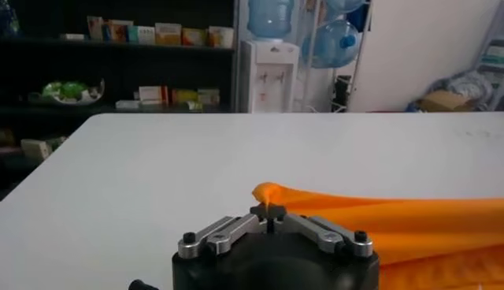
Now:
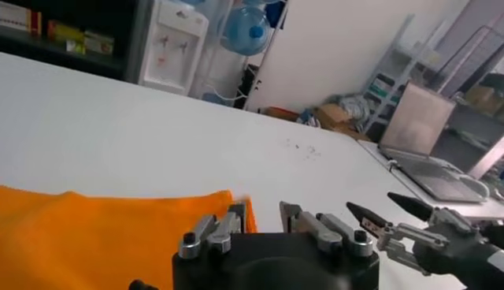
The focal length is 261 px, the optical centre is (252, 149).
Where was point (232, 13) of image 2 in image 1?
[318, 33]
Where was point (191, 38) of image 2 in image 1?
[286, 67]
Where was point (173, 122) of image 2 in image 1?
[346, 136]
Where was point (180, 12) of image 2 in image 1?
[274, 47]
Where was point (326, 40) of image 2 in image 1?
[415, 26]
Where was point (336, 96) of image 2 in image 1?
[441, 81]
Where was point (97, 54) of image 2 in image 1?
[208, 106]
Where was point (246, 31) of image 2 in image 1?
[333, 45]
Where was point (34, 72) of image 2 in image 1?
[226, 121]
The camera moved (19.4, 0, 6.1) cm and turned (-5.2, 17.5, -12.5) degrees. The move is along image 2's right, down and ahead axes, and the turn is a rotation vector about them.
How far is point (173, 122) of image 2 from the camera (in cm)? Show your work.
Same point in image 1: (346, 136)
Lens distortion: small
Without the rotation = (346, 136) rotated by (5.2, -17.5, 12.5) degrees = (266, 125)
Parallax in x = 266 − 173 = 93 px
Pixels from centre = 266 − 252 = 14 px
Depth = (focal length × move right − pixels from centre × move ahead) / parallax = (261 × 19.4 − 14 × 6.1) / 93 = (5063.4 − 85.4) / 93 = 4978 / 93 = 53.5 cm
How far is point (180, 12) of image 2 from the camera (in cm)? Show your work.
Same point in image 1: (274, 47)
Lens distortion: small
Without the rotation = (274, 47) rotated by (5.2, -17.5, 12.5) degrees = (219, 16)
Parallax in x = 219 − 180 = 39 px
Pixels from centre = 219 − 252 = -33 px
Depth = (focal length × move right − pixels from centre × move ahead) / parallax = (261 × 19.4 − (-33) × 6.1) / 39 = (5063.4 − (-201.3)) / 39 = 5264.7 / 39 = 135.0 cm
